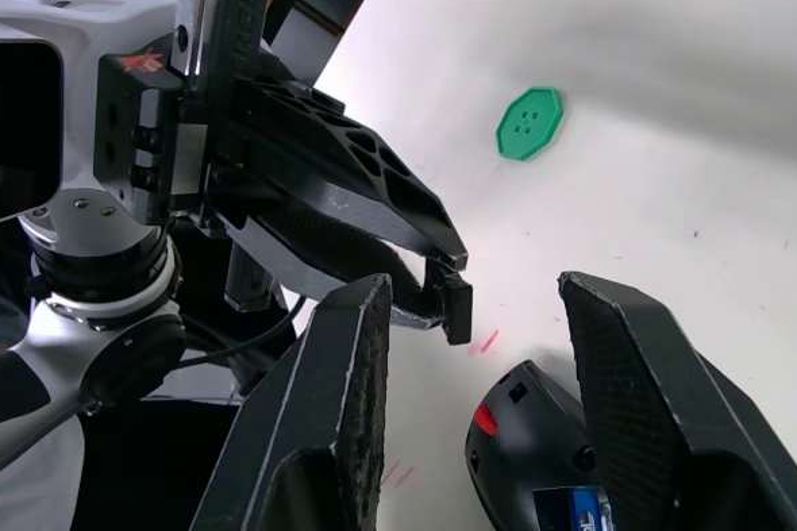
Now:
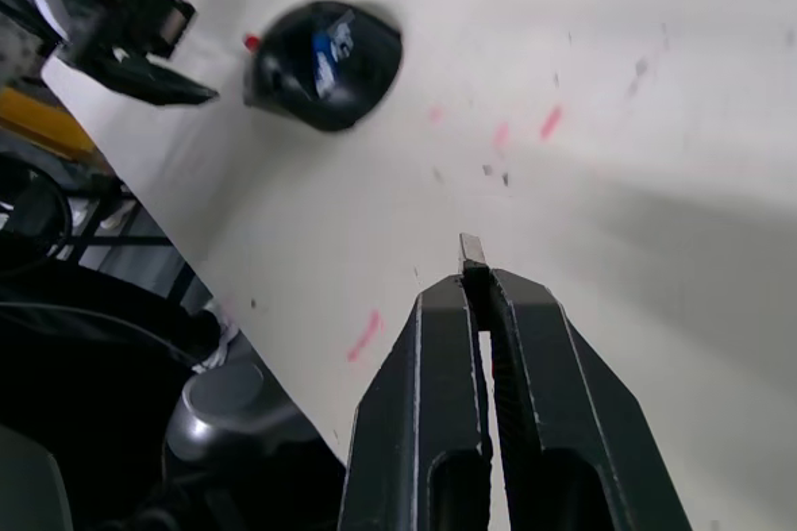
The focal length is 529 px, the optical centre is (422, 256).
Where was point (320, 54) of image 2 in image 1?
[585, 519]
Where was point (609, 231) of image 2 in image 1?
out of view
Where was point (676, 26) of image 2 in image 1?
out of view
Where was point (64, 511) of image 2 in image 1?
out of view
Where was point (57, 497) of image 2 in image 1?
out of view
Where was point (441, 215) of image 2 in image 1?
out of view
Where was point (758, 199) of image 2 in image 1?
out of view
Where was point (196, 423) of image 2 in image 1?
out of view
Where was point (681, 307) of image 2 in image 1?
out of view
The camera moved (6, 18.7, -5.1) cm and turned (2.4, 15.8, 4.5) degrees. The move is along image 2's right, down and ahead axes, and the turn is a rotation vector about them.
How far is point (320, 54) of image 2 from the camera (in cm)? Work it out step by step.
Match in image 1: (585, 519)
Lens distortion: small
Without the rotation = (585, 519) rotated by (-2.4, -15.8, -4.5) degrees = (456, 526)
Shift in y = 526 - 54 = 472 px
Pixels from centre = 526 - 256 = 270 px
Depth = (focal length * move down - pixels from centre * move ahead) / shift = (529 * 18.7 - 270 * (-5.1)) / 472 = (9892.3 - (-1377)) / 472 = 11269.3 / 472 = 23.9 cm
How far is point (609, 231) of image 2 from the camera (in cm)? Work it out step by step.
Match in image 1: out of view, so can't triangulate
Estimated depth: about 14.9 cm
